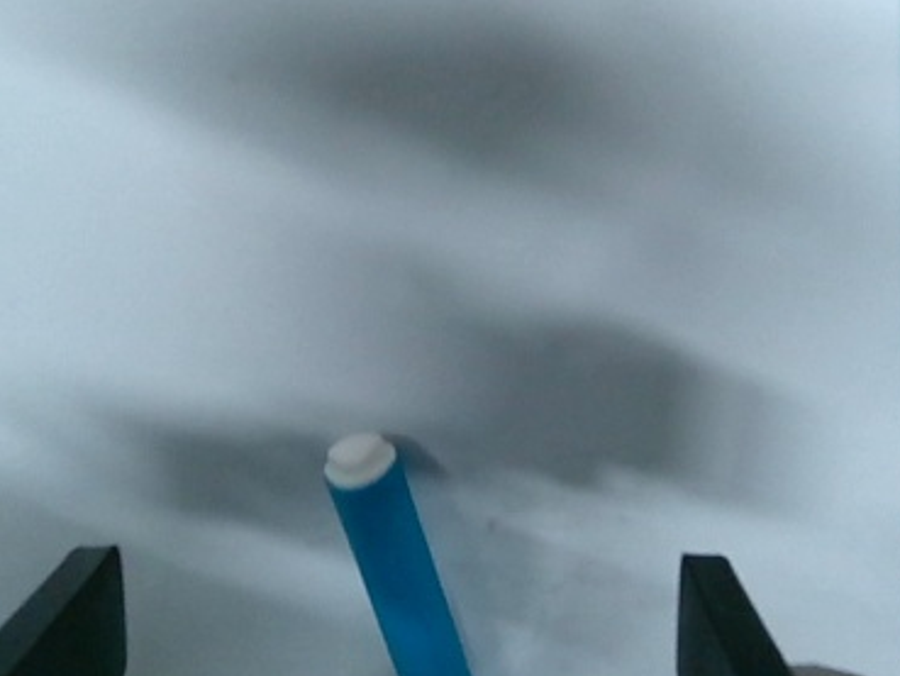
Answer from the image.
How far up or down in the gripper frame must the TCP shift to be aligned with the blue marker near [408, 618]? Down: 2.5 centimetres.
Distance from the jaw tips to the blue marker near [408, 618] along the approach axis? 3.2 centimetres.
